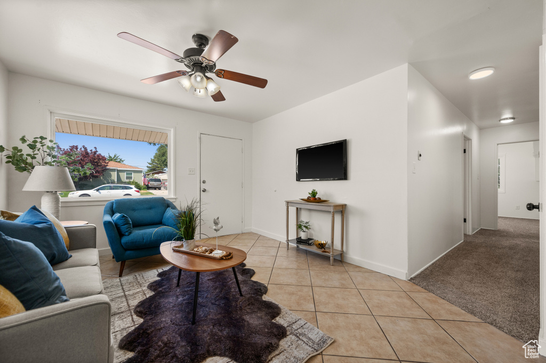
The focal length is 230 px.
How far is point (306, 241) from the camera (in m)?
3.29
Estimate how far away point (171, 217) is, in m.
3.15
